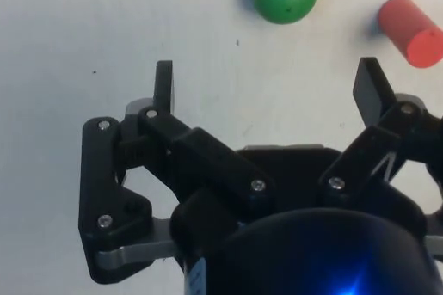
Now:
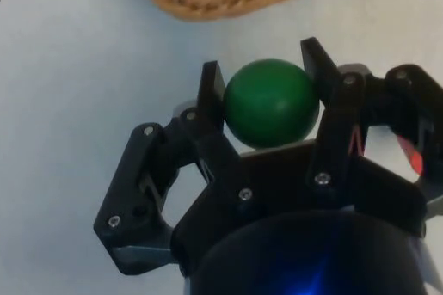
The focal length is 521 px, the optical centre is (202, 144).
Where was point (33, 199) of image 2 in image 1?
[11, 41]
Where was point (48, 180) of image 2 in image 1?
[34, 21]
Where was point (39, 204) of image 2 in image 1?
[17, 49]
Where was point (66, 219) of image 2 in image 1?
[42, 73]
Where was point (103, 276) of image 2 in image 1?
[63, 147]
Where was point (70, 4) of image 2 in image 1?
out of view
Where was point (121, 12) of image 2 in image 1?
out of view
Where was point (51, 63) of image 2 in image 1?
out of view
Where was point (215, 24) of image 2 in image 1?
out of view
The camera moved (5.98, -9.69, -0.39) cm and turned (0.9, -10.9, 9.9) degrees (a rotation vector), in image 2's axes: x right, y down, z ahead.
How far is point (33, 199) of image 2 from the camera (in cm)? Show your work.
Same point in image 1: (11, 41)
Lens distortion: small
Corrected for the turn = (11, 41) rotated by (-0.9, 10.9, -9.9) degrees = (104, 79)
Shift in y = 79 - 199 = -120 px
Pixels from centre = 79 - 144 = -65 px
Depth = (focal length * move down - pixels from centre * move ahead) / shift = (521 * (-9.69) - (-65) * (-0.39)) / (-120) = (-5048.49 - 25.35) / (-120) = -5073.84 / (-120) = 42.3 cm
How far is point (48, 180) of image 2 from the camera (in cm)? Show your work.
Same point in image 1: (34, 21)
Lens distortion: small
Corrected for the turn = (34, 21) rotated by (-0.9, 10.9, -9.9) degrees = (121, 56)
Shift in y = 56 - 180 = -124 px
Pixels from centre = 56 - 144 = -88 px
Depth = (focal length * move down - pixels from centre * move ahead) / shift = (521 * (-9.69) - (-88) * (-0.39)) / (-124) = (-5048.49 - 34.32) / (-124) = -5082.81 / (-124) = 41.0 cm
